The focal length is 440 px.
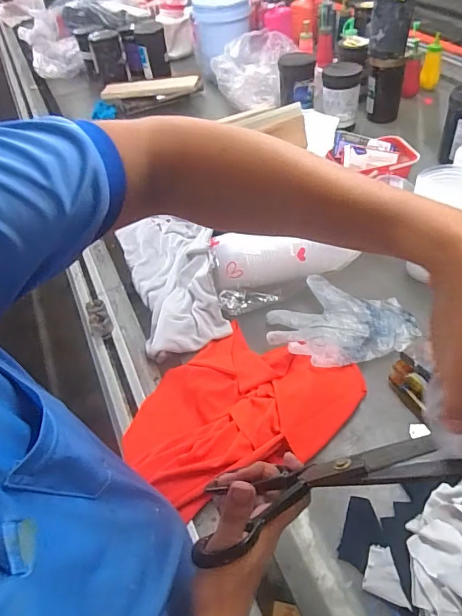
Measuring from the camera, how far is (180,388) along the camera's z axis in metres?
0.735

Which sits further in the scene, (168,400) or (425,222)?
(168,400)

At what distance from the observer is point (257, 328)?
0.824 meters

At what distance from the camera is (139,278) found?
93.6 centimetres

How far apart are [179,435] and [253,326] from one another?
26.0cm

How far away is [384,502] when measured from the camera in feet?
1.877

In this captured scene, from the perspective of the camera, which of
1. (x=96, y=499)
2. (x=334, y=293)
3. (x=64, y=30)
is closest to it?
(x=96, y=499)

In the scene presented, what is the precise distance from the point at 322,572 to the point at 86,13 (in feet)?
6.684

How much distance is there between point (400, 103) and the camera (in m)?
1.412

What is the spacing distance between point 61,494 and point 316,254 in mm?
623

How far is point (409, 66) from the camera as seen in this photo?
133.6 cm

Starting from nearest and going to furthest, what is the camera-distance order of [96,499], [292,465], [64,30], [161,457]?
[96,499] → [292,465] → [161,457] → [64,30]

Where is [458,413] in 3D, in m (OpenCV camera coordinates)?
(0.154, 0.072, 0.287)

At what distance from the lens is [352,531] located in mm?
548

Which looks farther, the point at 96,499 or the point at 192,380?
the point at 192,380

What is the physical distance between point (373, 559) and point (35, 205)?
527 millimetres

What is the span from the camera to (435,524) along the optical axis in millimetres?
513

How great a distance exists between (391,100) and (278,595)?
1468 millimetres

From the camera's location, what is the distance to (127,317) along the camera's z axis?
87.0 cm

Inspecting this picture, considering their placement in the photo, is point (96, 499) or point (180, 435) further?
point (180, 435)

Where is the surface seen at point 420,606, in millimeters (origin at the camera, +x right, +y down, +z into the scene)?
(213, 335, 463)

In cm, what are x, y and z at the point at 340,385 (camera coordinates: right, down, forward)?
(16.9, 12.1, 66.7)

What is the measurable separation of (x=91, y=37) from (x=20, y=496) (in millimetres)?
1989
